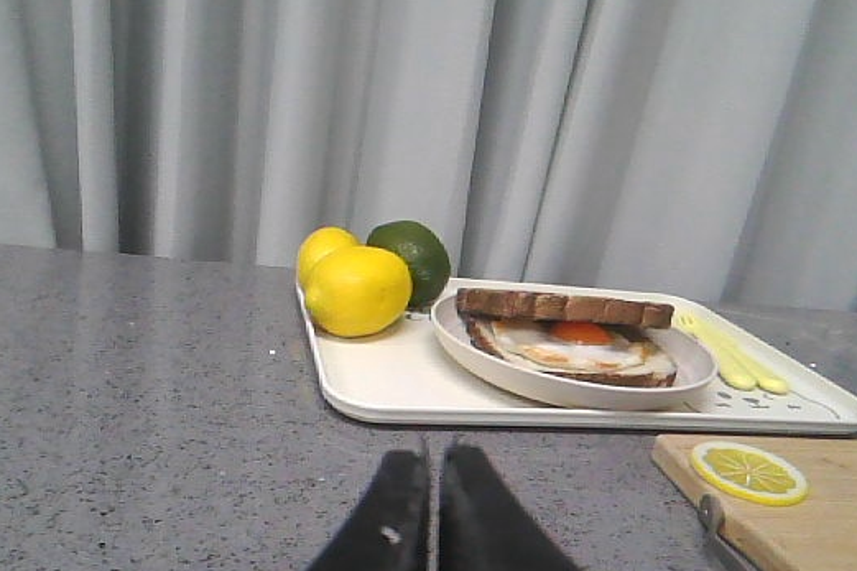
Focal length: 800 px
A straight line from the lemon at pixel (359, 287) to the sandwich at pixel (574, 336) would be 0.15 meters long.
The real-world width of the lemon at pixel (359, 287) is close to 0.08 meters.
From the white tray at pixel (389, 377) to the bread at pixel (499, 303) it is 0.09 meters.
